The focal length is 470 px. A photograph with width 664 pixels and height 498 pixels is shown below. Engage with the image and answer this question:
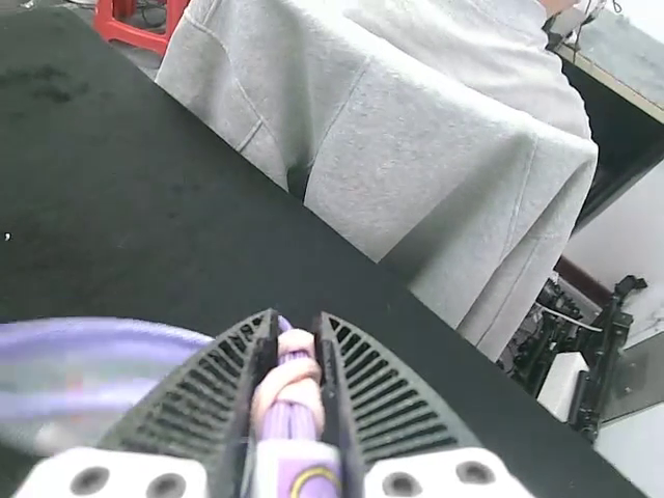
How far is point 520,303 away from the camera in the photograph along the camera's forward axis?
0.62 metres

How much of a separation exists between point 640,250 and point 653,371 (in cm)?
63.1

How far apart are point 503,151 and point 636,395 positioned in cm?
100.7

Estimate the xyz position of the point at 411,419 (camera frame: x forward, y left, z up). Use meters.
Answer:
(0.089, -0.016, -0.033)

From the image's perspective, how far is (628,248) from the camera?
1.72 metres

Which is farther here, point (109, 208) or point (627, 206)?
point (627, 206)

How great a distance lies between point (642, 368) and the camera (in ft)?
4.10

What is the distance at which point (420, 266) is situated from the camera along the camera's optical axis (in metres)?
0.64

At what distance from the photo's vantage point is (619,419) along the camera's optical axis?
1150mm

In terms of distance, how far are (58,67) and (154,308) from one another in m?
0.38

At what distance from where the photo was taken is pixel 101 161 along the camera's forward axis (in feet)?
1.71

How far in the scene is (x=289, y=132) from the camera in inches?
24.93

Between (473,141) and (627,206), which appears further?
(627,206)

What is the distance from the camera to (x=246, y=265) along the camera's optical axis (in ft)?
1.61

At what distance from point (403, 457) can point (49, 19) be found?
800 millimetres

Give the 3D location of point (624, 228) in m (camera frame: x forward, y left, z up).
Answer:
(1.705, -1.073, 0.057)

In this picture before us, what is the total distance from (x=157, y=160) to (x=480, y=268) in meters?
0.41

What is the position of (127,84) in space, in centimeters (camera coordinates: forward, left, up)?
(62.3, 26.2, 21.1)

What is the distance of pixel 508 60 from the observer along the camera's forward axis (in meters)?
0.55

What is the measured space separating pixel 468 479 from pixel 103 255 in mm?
441

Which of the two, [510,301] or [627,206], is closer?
[510,301]
